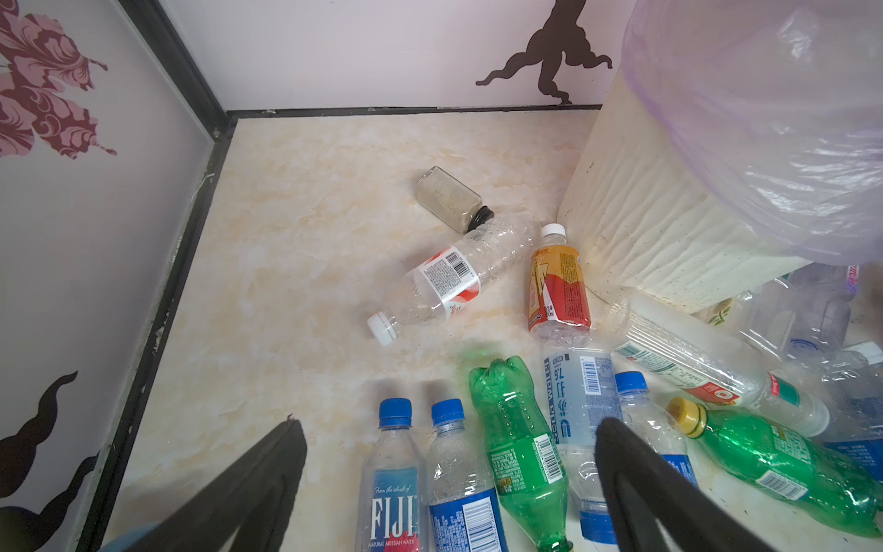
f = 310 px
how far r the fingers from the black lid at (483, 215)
12.6 in in a straight line.
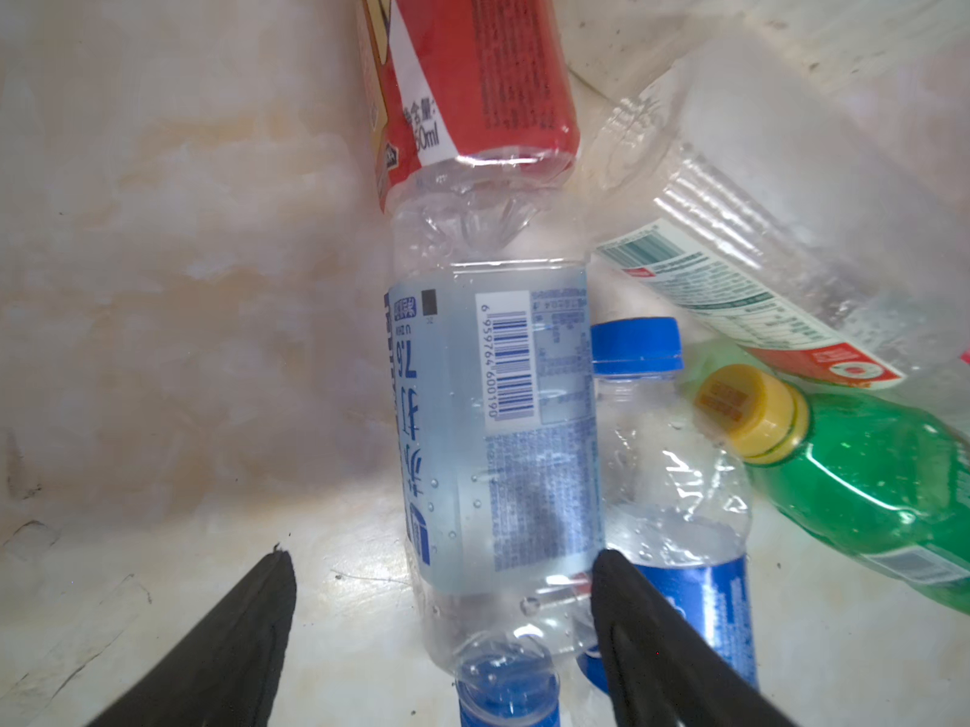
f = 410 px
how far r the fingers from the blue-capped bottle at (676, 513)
3.0 in in a straight line.
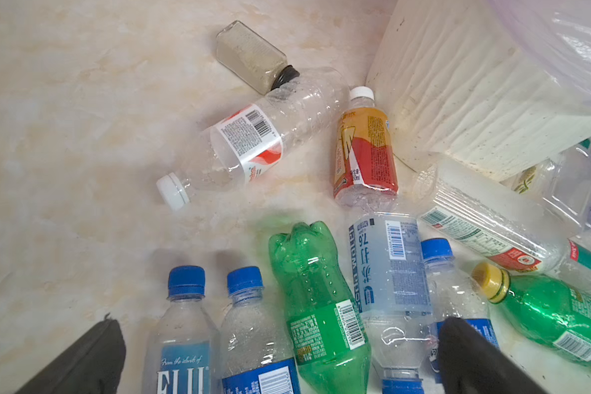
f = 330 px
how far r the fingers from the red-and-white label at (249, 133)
9.3 in in a straight line.
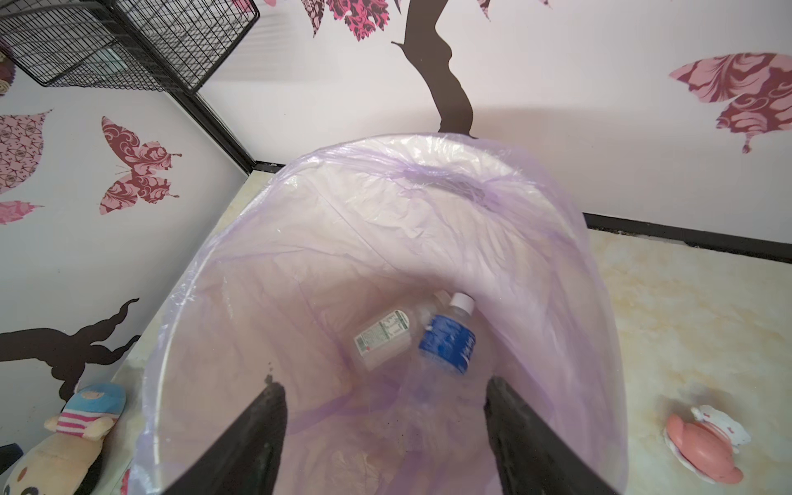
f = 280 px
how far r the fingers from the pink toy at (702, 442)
15.4 in in a straight line.
